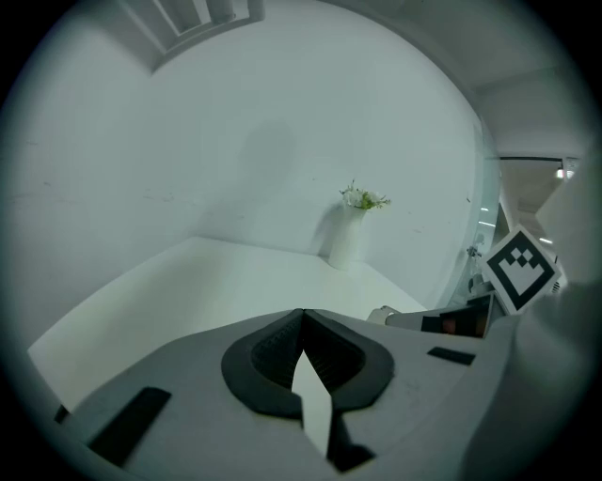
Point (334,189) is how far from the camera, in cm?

56.1 centimetres

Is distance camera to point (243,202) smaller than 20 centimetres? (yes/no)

no

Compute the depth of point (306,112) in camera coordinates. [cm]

46.2 centimetres

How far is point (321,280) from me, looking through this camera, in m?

0.410 metres

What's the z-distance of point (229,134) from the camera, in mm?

441 millimetres

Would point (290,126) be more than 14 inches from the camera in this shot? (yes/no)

yes

